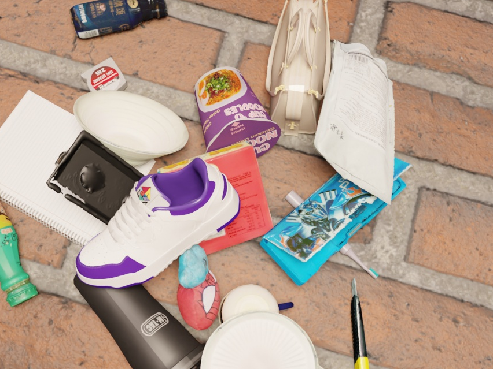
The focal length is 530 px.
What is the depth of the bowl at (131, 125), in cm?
81.9
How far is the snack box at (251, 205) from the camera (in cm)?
79.3
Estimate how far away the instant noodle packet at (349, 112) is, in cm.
80.6
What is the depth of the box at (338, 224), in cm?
79.1
